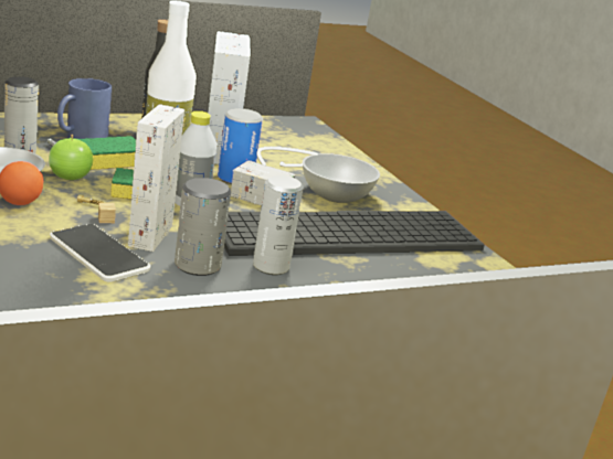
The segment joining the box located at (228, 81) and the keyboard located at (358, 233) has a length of 0.39 meters.
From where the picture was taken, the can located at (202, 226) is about 1.11 meters away.
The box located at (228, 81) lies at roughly 1.48 meters from the camera.
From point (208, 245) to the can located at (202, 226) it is 0.03 meters.
